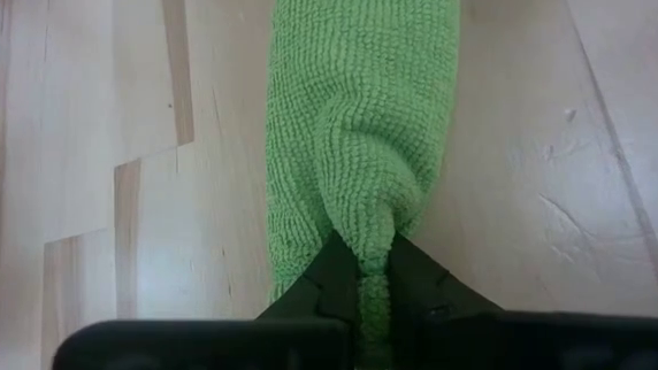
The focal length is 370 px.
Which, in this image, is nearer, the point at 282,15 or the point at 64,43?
the point at 282,15

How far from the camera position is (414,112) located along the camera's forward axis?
0.102m

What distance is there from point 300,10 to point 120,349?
0.102 meters

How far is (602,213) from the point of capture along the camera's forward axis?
0.096 m

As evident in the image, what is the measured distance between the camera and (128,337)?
3.5 cm

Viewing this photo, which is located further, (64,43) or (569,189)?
(64,43)

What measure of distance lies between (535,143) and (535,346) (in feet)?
0.261

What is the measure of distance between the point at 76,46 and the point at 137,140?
6.1 centimetres

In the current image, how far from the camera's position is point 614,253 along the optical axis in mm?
94

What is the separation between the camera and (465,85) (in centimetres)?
10.9

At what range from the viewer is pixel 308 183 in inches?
4.13

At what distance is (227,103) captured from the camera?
133 millimetres

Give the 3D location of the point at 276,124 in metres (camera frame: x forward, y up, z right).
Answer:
(0.110, 0.018, -0.016)

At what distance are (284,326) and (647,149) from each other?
106 mm

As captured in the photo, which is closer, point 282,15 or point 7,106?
point 282,15

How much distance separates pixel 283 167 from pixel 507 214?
64 mm

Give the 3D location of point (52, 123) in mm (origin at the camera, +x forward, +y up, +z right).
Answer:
(159, 27, -121)

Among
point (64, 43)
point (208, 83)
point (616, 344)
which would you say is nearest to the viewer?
point (616, 344)

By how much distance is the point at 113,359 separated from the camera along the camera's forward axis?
0.036m

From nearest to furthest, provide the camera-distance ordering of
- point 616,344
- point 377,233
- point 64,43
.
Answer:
point 616,344 < point 377,233 < point 64,43

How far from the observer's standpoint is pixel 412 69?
4.10 inches

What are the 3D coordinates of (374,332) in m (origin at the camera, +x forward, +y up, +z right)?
(0.087, -0.034, 0.010)
